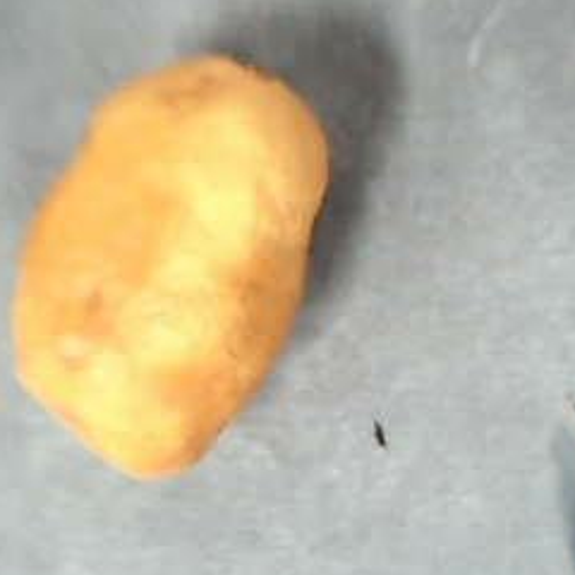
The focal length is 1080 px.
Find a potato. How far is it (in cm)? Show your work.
Position in the image: (168, 262)
Opposite edges: (69, 428), (279, 79)
Apparent span = √((279 - 69)² + (428 - 79)²) = 407 px
True span ≈ 8.5 cm
Depth = focal length × true span / apparent span = 1080 × 8.5 / 407 = 22.6 cm
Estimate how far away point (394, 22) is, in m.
0.247
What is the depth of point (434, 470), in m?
0.246
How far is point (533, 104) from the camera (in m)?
0.234
